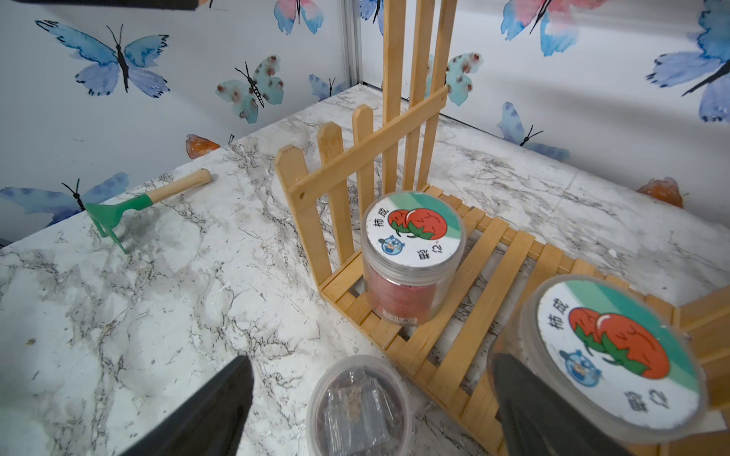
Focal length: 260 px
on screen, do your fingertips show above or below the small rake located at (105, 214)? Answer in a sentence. The fingertips appear below the small rake located at (105, 214) in the 2D image.
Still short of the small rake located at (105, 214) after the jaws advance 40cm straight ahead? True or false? False.
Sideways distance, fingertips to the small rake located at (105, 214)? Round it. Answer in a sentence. To line the gripper up with the small rake located at (105, 214), it needs to move 33cm left.
